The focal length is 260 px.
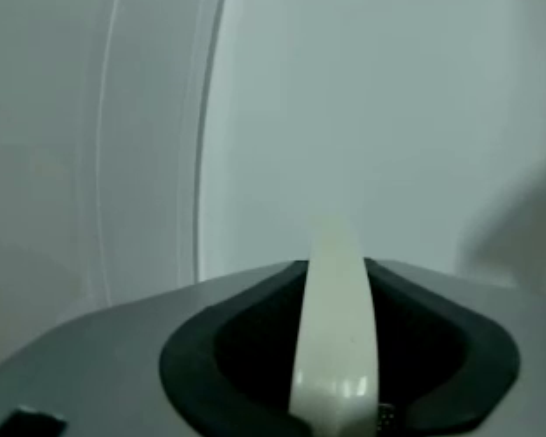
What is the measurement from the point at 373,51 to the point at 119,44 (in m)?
0.17

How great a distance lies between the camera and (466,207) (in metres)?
0.20

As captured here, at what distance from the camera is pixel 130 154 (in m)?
0.15

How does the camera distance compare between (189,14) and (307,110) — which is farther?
(307,110)

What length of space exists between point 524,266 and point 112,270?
35.6cm

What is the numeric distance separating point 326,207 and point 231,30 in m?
0.17

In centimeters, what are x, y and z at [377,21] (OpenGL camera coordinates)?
(7.8, 15.2, -15.6)

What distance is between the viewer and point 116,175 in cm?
14.4

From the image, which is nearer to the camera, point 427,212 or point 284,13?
point 284,13

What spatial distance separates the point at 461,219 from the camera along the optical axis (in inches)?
8.06

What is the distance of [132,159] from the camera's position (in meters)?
0.15

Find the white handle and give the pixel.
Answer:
[338,310]

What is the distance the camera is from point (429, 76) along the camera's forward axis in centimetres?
16.4

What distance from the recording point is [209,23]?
0.18 meters

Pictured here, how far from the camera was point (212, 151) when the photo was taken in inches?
8.93

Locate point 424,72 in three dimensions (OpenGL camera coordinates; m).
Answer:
(0.119, 0.113, -0.164)

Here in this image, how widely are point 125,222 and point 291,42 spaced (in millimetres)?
175

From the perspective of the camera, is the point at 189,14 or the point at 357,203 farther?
the point at 357,203
